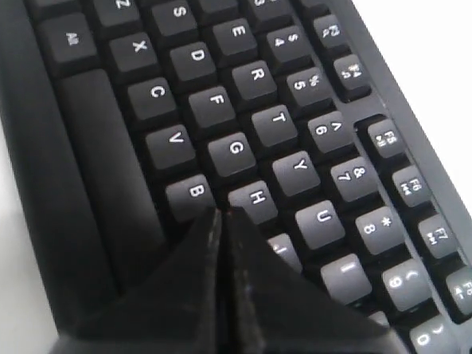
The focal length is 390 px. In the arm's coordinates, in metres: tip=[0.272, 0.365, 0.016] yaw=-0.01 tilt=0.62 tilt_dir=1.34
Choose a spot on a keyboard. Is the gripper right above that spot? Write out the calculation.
Keyboard: pixel (163, 96)
Where the gripper would land: (218, 256)
Error right in the picture ≈ -0.020 m
Error up in the picture ≈ 0.054 m
Picture right, in the arm's axes = (cos(yaw), sin(yaw)) = (cos(-0.01), sin(-0.01)) = (1.000, -0.010)
Picture up, in the arm's axes = (-sin(yaw), cos(yaw)) = (0.010, 1.000)
Move = error right · picture right + error up · picture up = -0.020 · (1.000, -0.010) + 0.054 · (0.010, 1.000) = (-0.019, 0.054) m
Target = tip + move = (0.272, 0.365) + (-0.019, 0.054) = (0.253, 0.419) m
Length of the move = √((-0.019)² + 0.054²) = 0.057 m
Lined up (within 0.02 m)? 0.057 ≥ 0.02, so no
